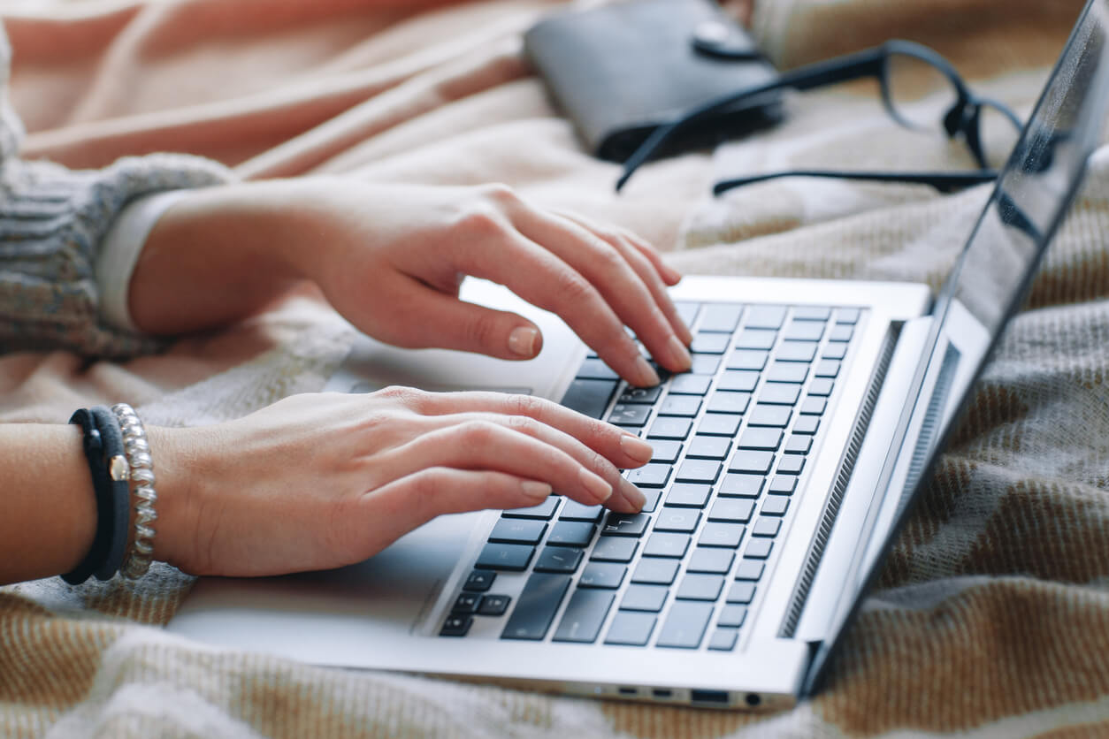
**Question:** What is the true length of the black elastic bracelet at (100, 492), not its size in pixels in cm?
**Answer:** 5.7 cm

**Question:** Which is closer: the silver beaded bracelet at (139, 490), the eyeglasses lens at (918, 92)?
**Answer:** the silver beaded bracelet

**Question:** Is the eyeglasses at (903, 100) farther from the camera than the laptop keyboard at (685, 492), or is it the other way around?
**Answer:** the eyeglasses

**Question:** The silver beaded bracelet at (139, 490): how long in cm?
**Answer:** 5.7 cm

